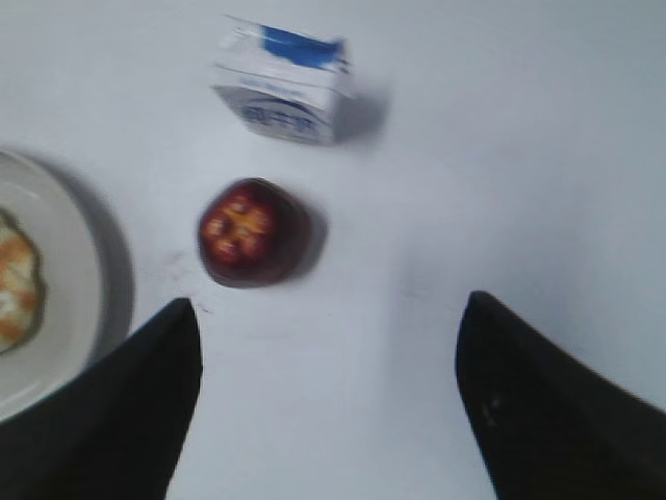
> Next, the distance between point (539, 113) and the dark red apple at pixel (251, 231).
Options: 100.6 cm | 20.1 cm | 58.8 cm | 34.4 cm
20.1 cm
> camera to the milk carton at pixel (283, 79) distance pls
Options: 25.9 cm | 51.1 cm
25.9 cm
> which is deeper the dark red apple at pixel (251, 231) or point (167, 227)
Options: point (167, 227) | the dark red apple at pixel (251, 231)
point (167, 227)
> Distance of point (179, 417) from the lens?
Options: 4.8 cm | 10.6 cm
10.6 cm
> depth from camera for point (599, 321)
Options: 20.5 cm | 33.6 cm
33.6 cm
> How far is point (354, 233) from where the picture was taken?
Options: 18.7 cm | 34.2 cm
34.2 cm
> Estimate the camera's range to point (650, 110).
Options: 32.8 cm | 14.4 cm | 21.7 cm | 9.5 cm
32.8 cm
